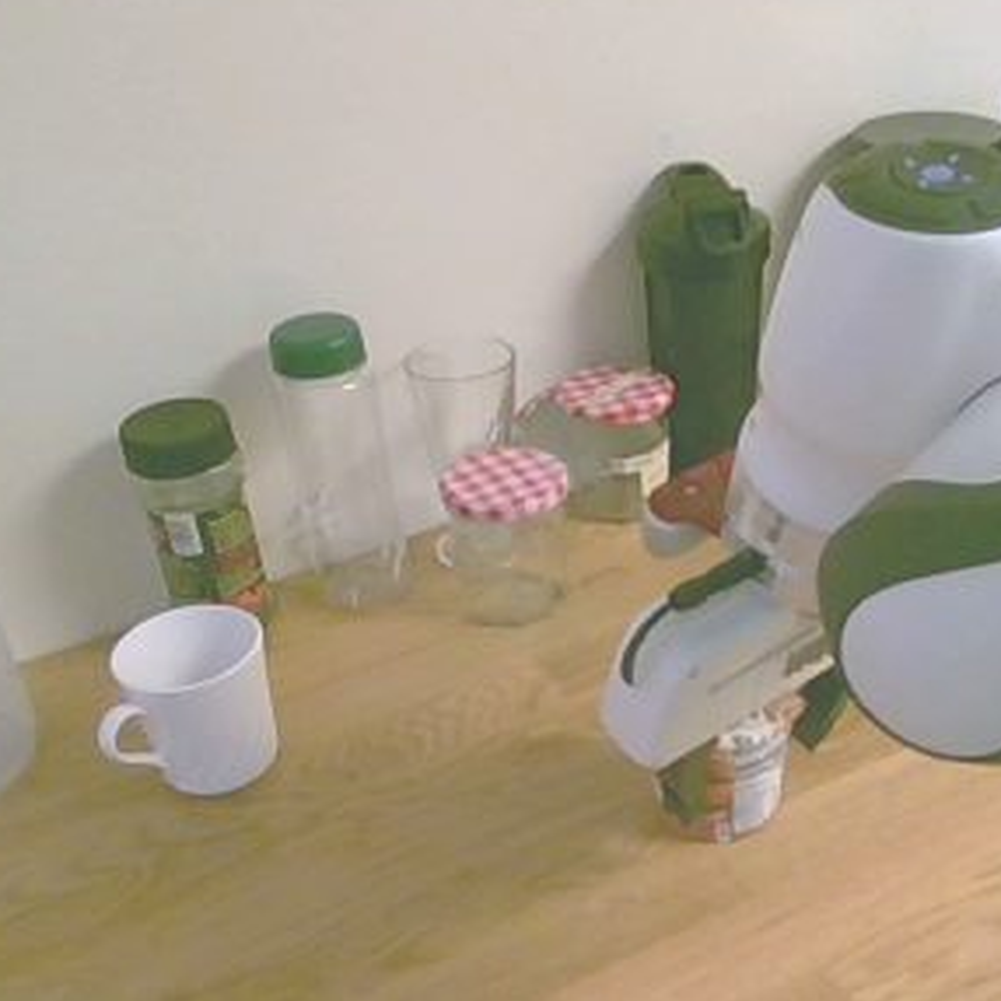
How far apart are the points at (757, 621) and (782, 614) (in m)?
0.014
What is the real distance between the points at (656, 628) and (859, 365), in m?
0.134
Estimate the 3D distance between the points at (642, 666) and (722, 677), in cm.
4.5
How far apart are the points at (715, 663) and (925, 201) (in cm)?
19.8
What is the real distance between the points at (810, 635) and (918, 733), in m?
0.181
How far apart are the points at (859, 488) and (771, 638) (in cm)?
9.8
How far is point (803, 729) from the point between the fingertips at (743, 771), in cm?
4.1
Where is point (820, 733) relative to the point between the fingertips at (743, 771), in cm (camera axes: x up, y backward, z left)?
2.0, -0.2, -4.1
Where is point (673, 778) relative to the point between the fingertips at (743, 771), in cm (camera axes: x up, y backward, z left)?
0.0, 4.9, 3.9
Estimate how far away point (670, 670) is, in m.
0.553
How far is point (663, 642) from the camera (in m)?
0.551
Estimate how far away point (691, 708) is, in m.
0.578
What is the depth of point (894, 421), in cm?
48.0
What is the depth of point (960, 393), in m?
0.475
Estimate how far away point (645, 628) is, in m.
0.540
